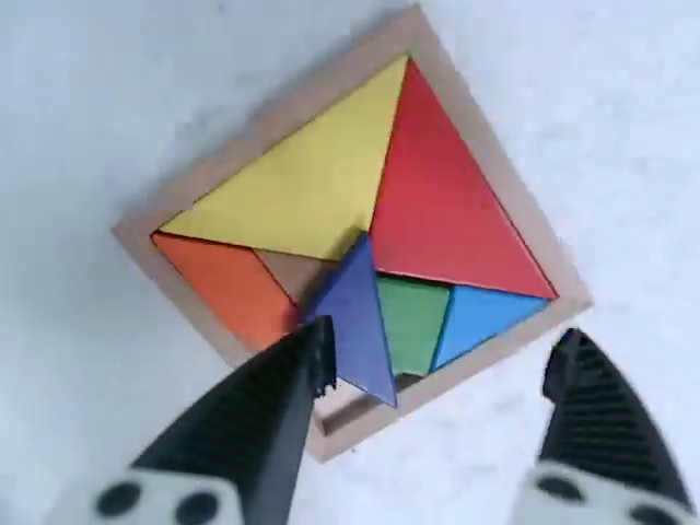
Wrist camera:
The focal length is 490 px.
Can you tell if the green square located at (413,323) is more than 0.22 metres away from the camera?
No
